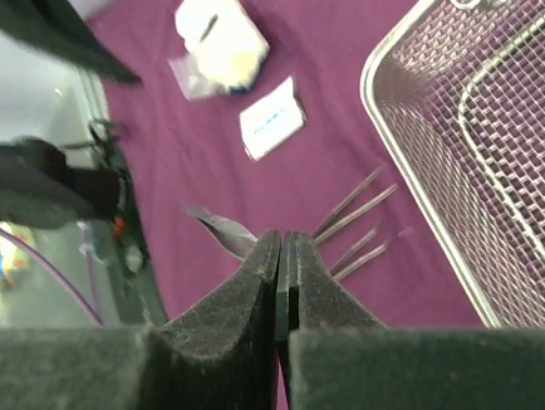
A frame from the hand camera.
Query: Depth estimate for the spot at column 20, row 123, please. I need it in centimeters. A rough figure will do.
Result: approx. 84 centimeters
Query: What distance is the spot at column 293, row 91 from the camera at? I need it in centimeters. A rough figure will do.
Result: approx. 40 centimeters
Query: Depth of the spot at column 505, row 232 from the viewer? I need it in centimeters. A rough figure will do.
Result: approx. 27 centimeters
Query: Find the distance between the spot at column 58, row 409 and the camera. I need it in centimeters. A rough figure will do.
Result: approx. 3 centimeters
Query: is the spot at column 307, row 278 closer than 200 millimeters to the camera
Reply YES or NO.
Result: YES
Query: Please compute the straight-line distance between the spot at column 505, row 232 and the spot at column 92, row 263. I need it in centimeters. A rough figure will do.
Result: approx. 54 centimeters
